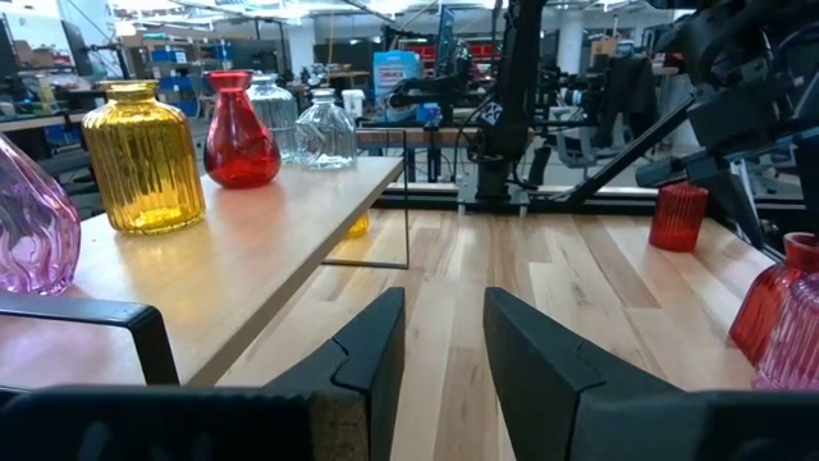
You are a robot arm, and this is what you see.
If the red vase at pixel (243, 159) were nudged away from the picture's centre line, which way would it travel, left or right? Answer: Left
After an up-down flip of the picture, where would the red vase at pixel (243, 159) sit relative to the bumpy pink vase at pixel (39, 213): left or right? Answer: Right
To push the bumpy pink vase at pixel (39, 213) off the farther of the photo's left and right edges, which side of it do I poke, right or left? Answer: Left
